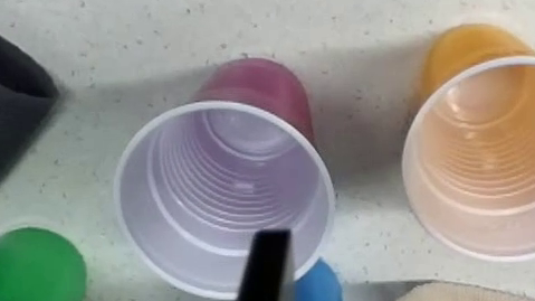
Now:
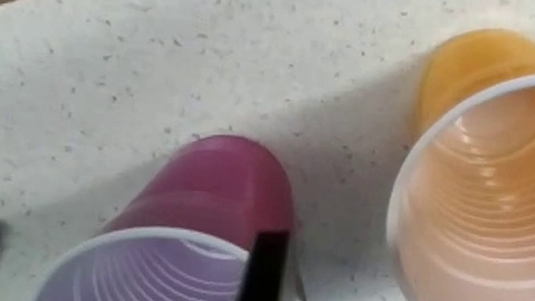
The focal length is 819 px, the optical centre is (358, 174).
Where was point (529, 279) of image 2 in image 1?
[487, 207]
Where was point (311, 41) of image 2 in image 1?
[353, 2]
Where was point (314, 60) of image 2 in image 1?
[352, 18]
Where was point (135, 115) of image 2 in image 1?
[201, 28]
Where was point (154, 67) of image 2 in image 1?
out of view
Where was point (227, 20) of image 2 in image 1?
out of view
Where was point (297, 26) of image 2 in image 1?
out of view
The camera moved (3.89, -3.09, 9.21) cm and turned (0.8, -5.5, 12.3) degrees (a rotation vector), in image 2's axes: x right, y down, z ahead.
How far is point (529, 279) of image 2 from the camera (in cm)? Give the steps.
Same point in image 1: (487, 207)
Lens distortion: small
Without the rotation = (487, 207) rotated by (-0.8, 5.5, -12.3) degrees = (574, 182)
Parallax in y = 182 - 279 = -97 px
Pixels from centre = 182 - 174 = 8 px
Depth = (focal length · move down - pixels from centre · move ahead) / parallax = (819 · (-3.09) - 8 · 9.21) / (-97) = (-2530.71 - 73.68) / (-97) = -2604.39 / (-97) = 26.8 cm
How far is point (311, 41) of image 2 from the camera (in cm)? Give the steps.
Same point in image 1: (353, 2)
Lens distortion: small
Without the rotation = (353, 2) rotated by (-0.8, 5.5, -12.3) degrees = (396, 10)
Parallax in x = 396 - 311 = 85 px
Pixels from centre = 396 - 358 = 38 px
Depth = (focal length · move right - pixels from centre · move ahead) / parallax = (819 · 3.89 - 38 · 9.21) / 85 = (3185.91 - 349.98) / 85 = 2835.93 / 85 = 33.4 cm
